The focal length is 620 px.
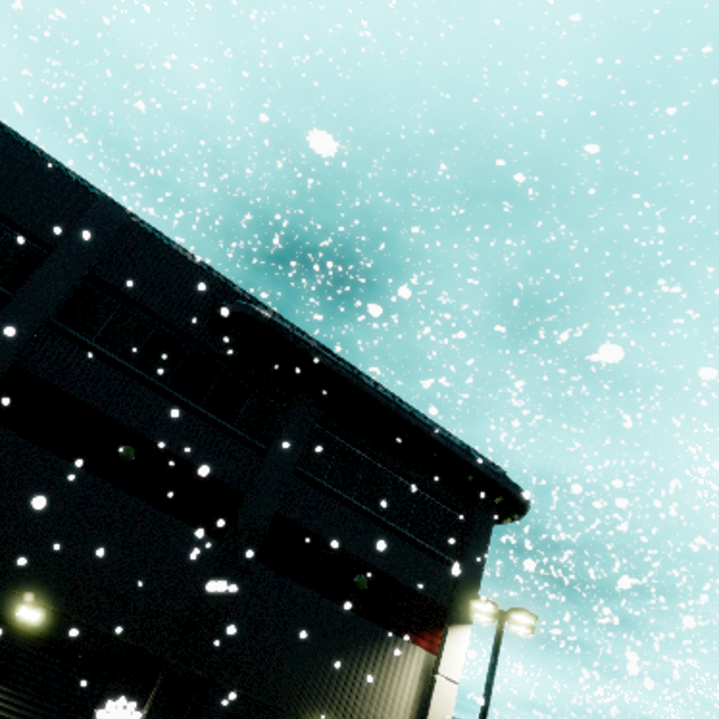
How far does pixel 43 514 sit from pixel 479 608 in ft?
44.4

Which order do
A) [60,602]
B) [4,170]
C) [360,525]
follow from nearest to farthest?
1. [60,602]
2. [4,170]
3. [360,525]

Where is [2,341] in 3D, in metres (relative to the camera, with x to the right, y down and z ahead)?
(-8.88, -0.46, 15.49)

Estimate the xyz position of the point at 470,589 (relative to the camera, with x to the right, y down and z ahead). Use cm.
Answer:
(374, 775, 2107)

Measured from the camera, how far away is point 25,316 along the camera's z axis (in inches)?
628

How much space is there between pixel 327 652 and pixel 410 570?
3782 millimetres

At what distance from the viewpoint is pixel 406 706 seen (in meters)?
18.8

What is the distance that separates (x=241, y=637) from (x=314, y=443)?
5.89 m

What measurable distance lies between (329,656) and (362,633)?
1237 mm

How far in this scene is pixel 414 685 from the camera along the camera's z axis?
19.1 m

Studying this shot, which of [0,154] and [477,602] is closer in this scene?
[0,154]

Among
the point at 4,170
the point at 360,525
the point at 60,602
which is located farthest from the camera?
the point at 360,525

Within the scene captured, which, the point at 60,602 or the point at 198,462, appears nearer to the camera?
the point at 60,602

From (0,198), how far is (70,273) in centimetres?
270

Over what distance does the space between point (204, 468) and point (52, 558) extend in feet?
35.0

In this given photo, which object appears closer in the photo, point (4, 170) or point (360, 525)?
point (4, 170)

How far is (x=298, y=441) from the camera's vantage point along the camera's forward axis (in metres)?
19.2

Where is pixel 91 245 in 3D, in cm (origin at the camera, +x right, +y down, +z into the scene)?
(-759, -324, 1744)

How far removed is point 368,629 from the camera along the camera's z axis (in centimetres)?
1882

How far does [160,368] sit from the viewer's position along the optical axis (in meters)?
17.8

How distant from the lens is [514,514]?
887 inches

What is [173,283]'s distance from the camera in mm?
18714

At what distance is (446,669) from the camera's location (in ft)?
64.5
